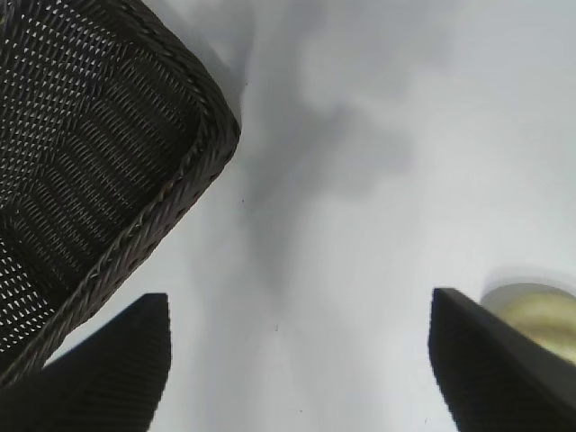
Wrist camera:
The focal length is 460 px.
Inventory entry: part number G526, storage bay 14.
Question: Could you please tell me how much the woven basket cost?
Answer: Can't tell from a photo.

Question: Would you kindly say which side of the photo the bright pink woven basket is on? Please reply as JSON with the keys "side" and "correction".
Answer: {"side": "left", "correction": "The woven basket is dark brown, not bright pink."}

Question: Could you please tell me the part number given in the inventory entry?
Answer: The part number is G526.

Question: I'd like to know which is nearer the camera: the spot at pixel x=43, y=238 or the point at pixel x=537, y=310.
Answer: The point at pixel x=537, y=310.

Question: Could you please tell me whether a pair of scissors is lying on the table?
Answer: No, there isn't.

